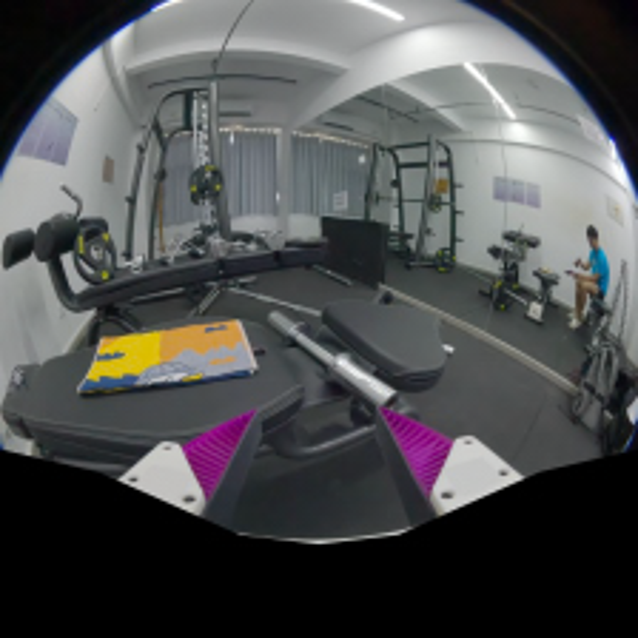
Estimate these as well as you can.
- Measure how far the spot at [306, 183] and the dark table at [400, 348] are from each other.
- 517 centimetres
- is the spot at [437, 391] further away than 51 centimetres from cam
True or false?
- true
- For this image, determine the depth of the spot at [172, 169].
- 332 centimetres
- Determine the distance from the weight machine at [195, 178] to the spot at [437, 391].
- 245 centimetres
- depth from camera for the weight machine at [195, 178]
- 177 centimetres
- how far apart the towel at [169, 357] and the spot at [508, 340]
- 213 centimetres
